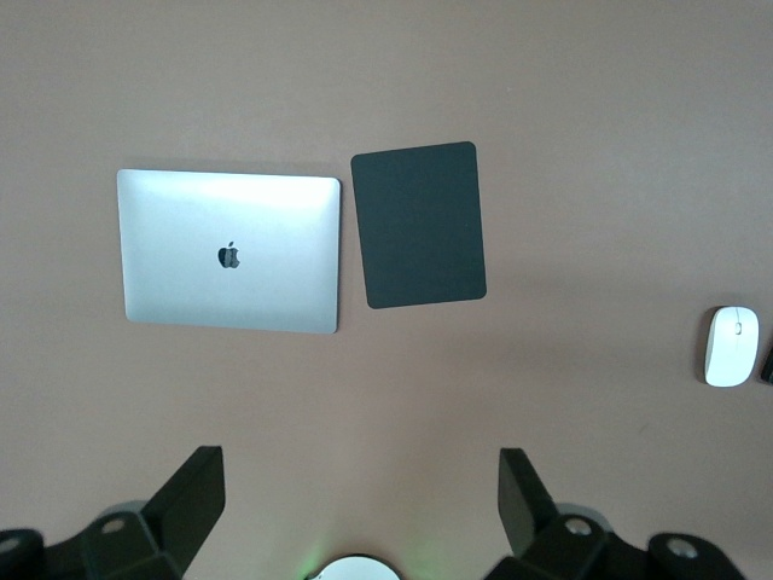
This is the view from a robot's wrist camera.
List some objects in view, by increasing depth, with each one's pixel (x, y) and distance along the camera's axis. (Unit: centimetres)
1. white computer mouse: [732, 343], 61.2 cm
2. black mouse pad: [418, 210], 62.0 cm
3. silver laptop: [233, 250], 63.9 cm

